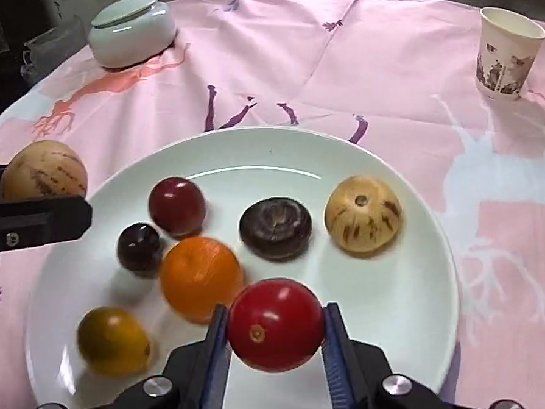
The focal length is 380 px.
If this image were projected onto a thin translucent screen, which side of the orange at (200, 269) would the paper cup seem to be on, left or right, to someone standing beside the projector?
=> right
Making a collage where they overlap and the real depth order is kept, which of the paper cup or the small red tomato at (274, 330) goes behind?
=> the paper cup
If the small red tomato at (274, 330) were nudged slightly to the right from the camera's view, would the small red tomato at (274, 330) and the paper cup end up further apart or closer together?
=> closer together
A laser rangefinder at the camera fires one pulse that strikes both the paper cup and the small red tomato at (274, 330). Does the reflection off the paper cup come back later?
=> yes
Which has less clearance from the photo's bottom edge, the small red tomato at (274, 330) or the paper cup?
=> the small red tomato
